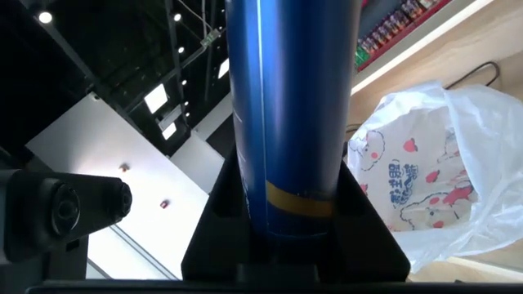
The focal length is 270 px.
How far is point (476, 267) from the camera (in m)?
0.328
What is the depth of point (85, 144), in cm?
384.6
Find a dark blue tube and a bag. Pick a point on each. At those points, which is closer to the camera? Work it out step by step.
Dark blue tube: at (292, 77), depth ~ 5.2 cm
Bag: at (435, 163), depth ~ 51.2 cm
Comparison: 5.2 < 51.2
Closer to the camera: dark blue tube
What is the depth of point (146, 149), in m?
3.989
